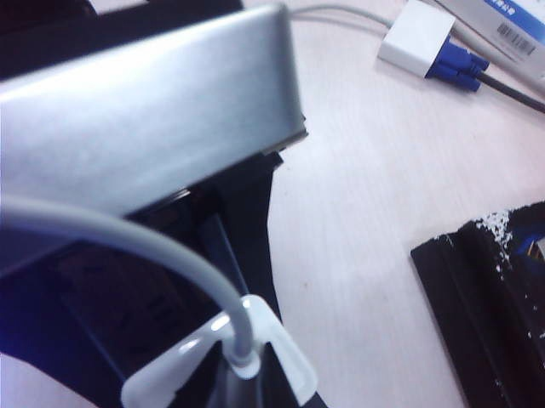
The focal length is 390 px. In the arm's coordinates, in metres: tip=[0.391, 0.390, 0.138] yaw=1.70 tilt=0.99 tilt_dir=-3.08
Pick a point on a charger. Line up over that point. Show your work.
Charger: pixel (170, 373)
Spot straight below the gripper: (241, 353)
Error right in the picture ≈ -0.017 m
Error up in the picture ≈ -0.005 m
Picture right, in the arm's axes = (cos(yaw), sin(yaw)) = (cos(1.70), sin(1.70)) = (-0.129, 0.992)
Picture up, in the arm's axes = (-sin(yaw), cos(yaw)) = (-0.992, -0.129)
Move = error right × picture right + error up × picture up = -0.017 × (-0.129, 0.992) + (-0.005) × (-0.992, -0.129) = (0.007, -0.016) m
New position = tip + move = (0.391, 0.390) + (0.007, -0.016) = (0.398, 0.374) m
Distance to move = √(0.007² + (-0.016)²) = 0.017 m
Lined up before moving (within 0.02 m)? 0.017 < 0.02, so yes
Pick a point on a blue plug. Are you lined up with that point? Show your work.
Blue plug: pixel (453, 65)
Spot straight below the gripper: (241, 353)
Error right in the picture ≈ 0.128 m
Error up in the picture ≈ 0.185 m
Picture right, in the arm's axes = (cos(yaw), sin(yaw)) = (cos(1.70), sin(1.70)) = (-0.129, 0.992)
Picture up, in the arm's axes = (-sin(yaw), cos(yaw)) = (-0.992, -0.129)
Move = error right × picture right + error up × picture up = 0.128 × (-0.129, 0.992) + 0.185 × (-0.992, -0.129) = (-0.200, 0.103) m
New position = tip + move = (0.391, 0.390) + (-0.200, 0.103) = (0.191, 0.493) m
Distance to move = √((-0.200)² + 0.103²) = 0.225 m
Lined up (within 0.02 m)? 0.225 ≥ 0.02, so no
